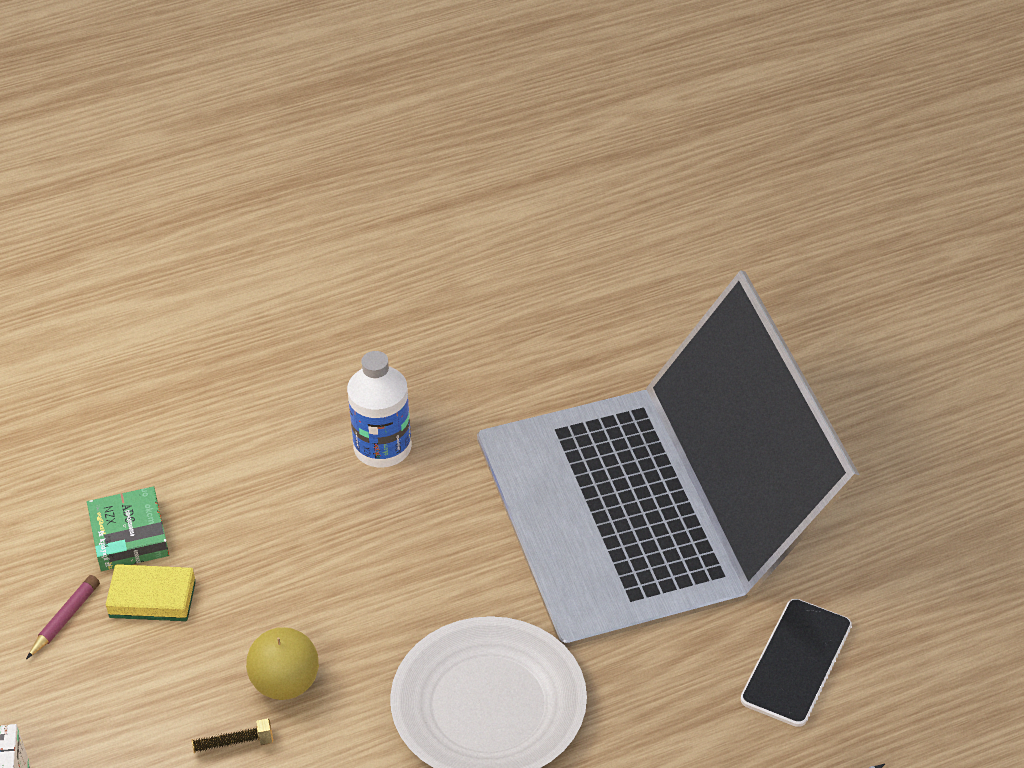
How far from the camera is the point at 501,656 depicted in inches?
87.85

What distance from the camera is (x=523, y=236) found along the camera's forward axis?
8.795 feet

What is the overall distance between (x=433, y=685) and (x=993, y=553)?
0.644 metres

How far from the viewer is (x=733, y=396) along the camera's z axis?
2.351m

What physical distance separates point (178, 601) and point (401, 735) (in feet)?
0.983

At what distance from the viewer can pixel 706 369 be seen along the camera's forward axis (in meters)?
2.398

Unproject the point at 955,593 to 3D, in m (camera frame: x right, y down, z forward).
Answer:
(0.486, 0.230, 2.285)

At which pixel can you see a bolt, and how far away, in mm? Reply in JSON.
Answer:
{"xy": [237, 737], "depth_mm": 2151}

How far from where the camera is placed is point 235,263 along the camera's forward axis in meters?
2.654

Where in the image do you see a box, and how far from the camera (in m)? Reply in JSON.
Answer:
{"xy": [127, 528], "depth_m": 2.327}

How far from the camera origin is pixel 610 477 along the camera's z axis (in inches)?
94.04

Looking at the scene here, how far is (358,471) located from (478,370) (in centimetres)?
21.0

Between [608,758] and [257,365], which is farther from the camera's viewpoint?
[257,365]

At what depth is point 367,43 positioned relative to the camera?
2.955m

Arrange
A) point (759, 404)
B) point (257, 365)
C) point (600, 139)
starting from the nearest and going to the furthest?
point (759, 404) → point (257, 365) → point (600, 139)

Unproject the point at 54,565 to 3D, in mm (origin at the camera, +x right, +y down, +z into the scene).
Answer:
(-511, 203, 2329)

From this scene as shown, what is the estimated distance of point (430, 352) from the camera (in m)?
2.543

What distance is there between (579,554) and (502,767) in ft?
0.944
